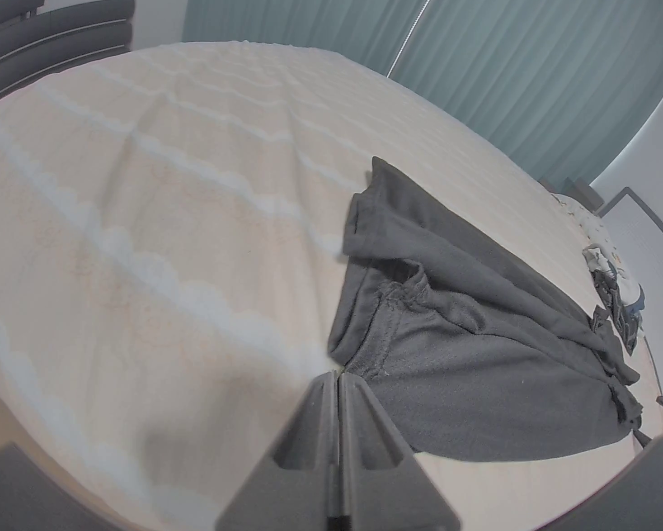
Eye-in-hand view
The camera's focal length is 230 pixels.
pixel (358, 236) camera depth (m):
0.136
pixel (320, 129) distance from lens (m):
0.243
pixel (258, 204) depth (from camera) (m):
0.139
